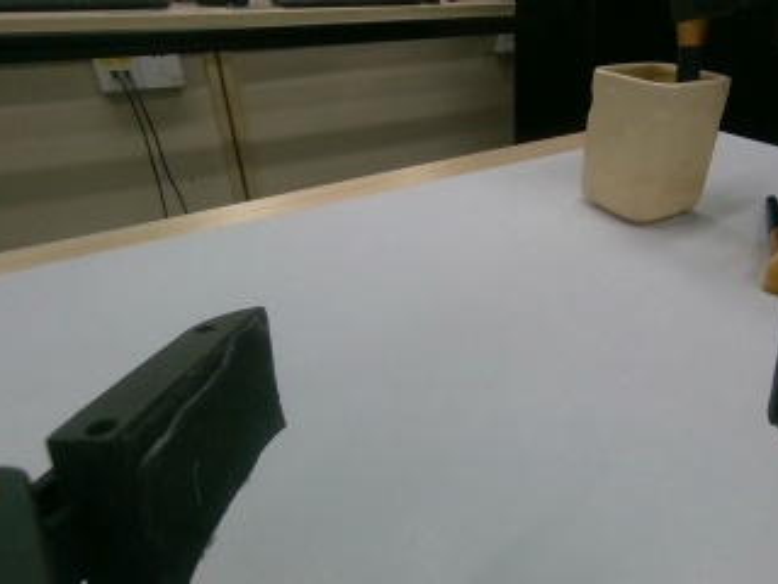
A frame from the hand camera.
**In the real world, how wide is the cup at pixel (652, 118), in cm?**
Edge to edge, the cup at pixel (652, 118) spans 9.7 cm.

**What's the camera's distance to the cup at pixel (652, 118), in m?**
Along the camera's viewing axis, the cup at pixel (652, 118) is 0.373 m out.

